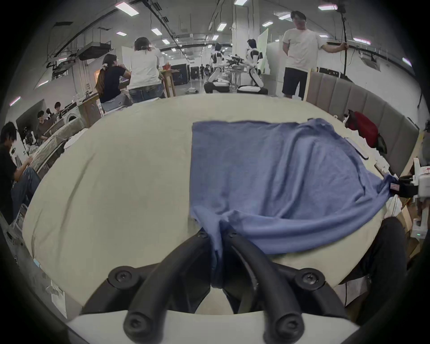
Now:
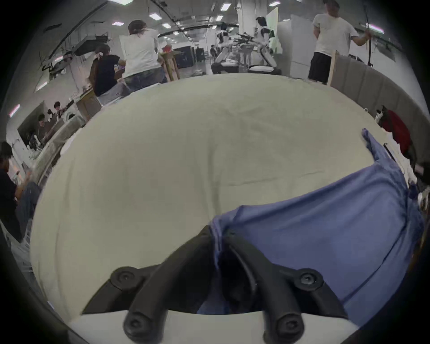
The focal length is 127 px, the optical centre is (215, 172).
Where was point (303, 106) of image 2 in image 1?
[268, 114]
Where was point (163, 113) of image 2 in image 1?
[169, 117]
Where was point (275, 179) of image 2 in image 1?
[236, 145]
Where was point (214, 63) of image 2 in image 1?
[207, 82]
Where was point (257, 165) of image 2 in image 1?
[227, 140]
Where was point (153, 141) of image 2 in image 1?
[165, 131]
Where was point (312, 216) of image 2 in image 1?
[256, 157]
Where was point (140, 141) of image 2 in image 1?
[155, 131]
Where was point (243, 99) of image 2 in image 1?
[224, 111]
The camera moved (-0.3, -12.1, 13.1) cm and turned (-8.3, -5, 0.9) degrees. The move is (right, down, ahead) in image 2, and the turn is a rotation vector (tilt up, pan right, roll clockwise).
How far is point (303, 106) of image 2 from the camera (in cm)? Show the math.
Same point in image 1: (268, 114)
Lens distortion: too large to triangulate
Depth by eye ≈ 30.6 cm
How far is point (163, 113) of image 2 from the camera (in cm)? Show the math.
Same point in image 1: (169, 117)
Lens distortion: too large to triangulate
Depth by eye ≈ 32.4 cm
